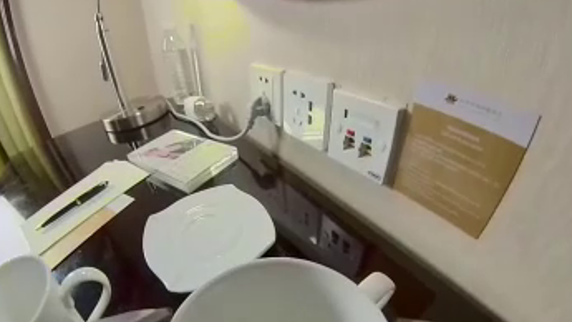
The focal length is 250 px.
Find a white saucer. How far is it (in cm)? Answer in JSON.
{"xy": [216, 229], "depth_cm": 27.7}
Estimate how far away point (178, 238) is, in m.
0.268
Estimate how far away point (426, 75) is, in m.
0.182
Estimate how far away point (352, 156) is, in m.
0.283
